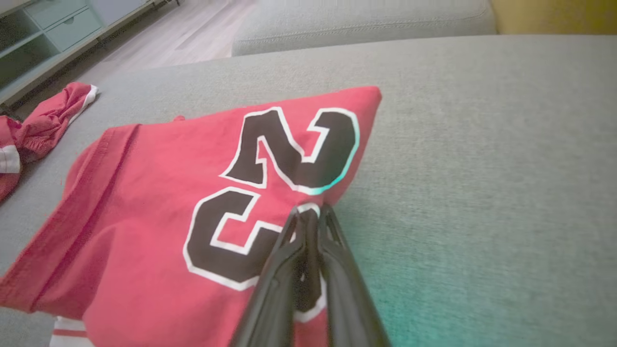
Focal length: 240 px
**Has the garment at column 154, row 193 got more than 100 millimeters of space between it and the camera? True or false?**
True.

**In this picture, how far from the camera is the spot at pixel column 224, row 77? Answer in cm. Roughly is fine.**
31

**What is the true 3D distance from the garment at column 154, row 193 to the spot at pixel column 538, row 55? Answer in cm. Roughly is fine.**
36

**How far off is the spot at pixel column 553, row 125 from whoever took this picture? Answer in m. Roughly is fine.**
0.16

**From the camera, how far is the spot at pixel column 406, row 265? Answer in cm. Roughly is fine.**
13

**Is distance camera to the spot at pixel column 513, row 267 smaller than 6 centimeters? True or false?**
False.

